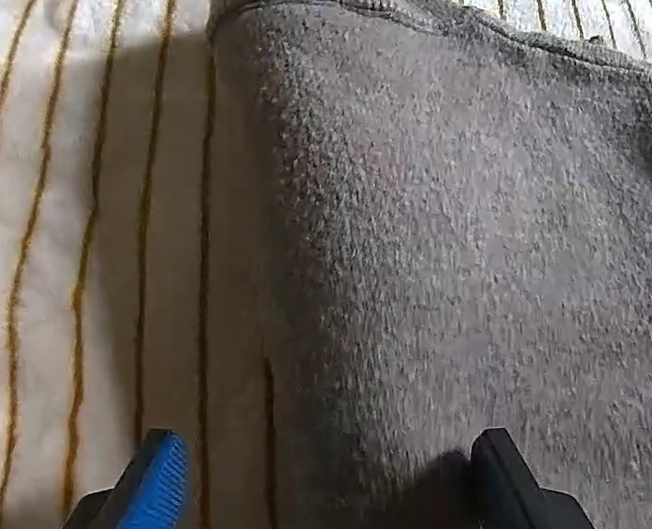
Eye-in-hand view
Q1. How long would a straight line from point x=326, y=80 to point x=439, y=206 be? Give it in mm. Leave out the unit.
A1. 44

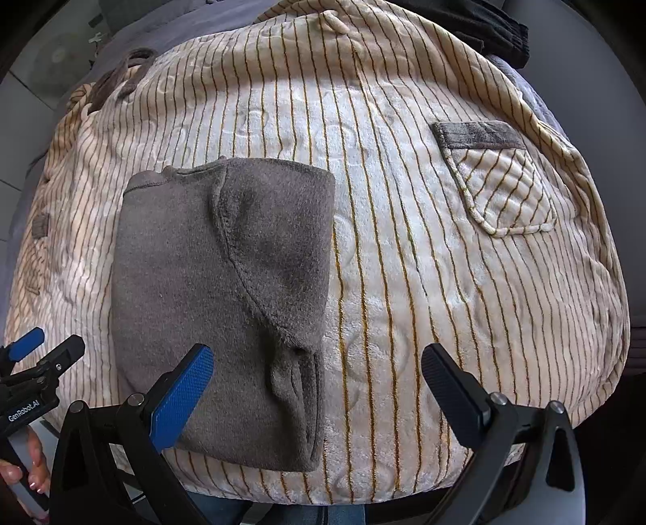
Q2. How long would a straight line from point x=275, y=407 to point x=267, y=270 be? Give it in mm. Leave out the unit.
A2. 103

